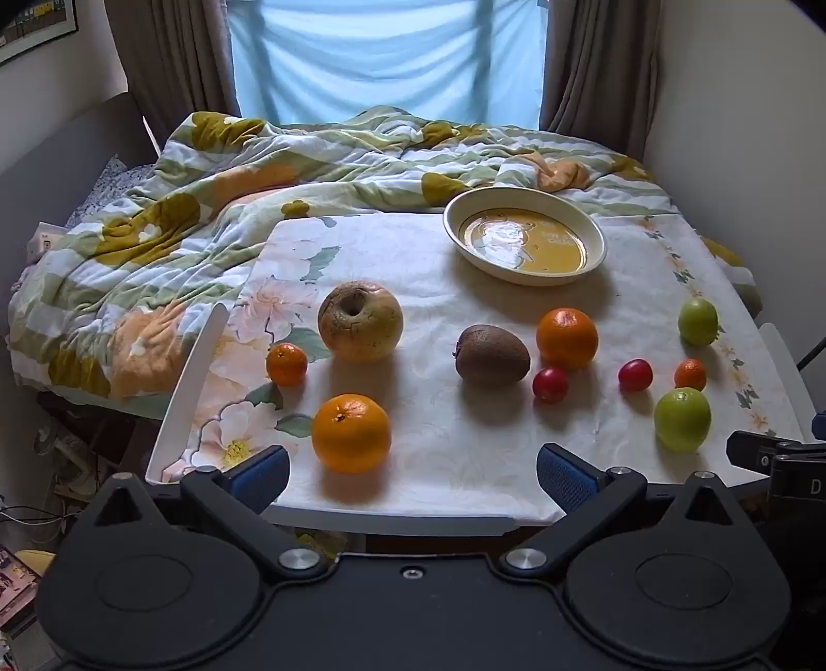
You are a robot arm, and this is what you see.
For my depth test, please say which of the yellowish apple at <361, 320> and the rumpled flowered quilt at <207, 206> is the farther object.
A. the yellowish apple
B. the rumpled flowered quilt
B.
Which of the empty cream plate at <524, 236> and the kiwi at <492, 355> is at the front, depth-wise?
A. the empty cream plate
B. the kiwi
B.
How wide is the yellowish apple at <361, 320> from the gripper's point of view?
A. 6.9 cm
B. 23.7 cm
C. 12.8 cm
A.
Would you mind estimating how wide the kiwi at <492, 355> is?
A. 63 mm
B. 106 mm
A.
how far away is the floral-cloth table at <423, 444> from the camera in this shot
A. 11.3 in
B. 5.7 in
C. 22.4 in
A.
